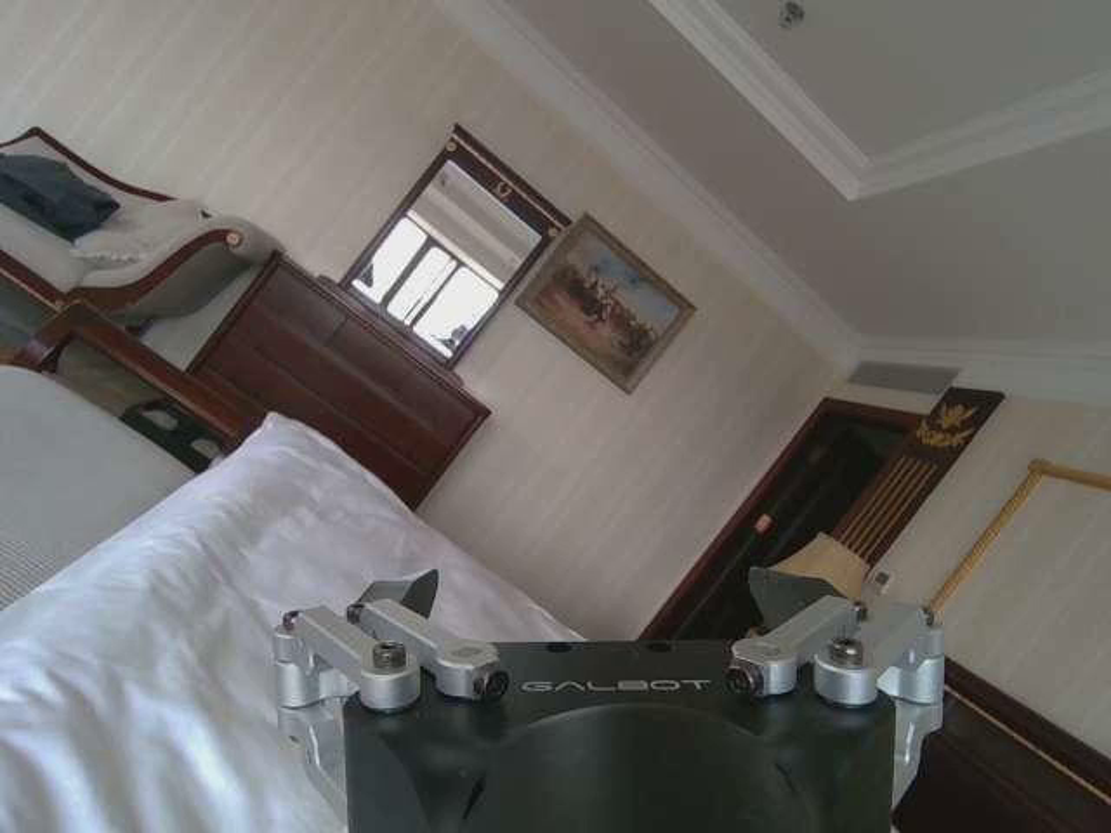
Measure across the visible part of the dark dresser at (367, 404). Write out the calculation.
Physical size ≈ 112.7 cm
Edge pixels: (236, 308), (448, 464)
Apparent size = √((448 − 236)² + (464 − 308)²) = 263 px
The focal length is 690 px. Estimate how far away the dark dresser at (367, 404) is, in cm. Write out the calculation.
Distance from the camera = focal length × physical size ÷ apparent size = 690 × 112.7 ÷ 263 = 295.7 cm
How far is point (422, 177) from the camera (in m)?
3.348
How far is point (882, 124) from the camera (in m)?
2.512
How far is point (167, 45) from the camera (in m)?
3.100
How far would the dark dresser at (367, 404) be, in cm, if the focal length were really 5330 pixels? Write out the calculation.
Distance from the camera = focal length × physical size ÷ apparent size = 5330 × 112.7 ÷ 263 = 2284.0 cm
